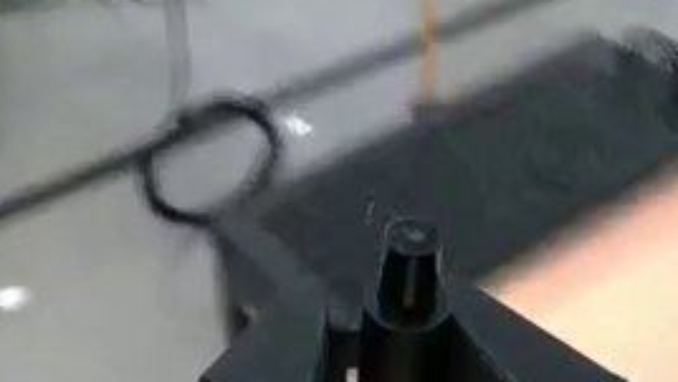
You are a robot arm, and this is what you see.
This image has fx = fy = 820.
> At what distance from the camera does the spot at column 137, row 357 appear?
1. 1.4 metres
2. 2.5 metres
1
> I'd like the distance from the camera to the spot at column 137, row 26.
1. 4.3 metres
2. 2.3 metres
2
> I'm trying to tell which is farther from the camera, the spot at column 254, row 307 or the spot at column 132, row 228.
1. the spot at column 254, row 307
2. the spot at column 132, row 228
2
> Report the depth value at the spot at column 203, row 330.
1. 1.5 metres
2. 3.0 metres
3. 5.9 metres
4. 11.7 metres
1
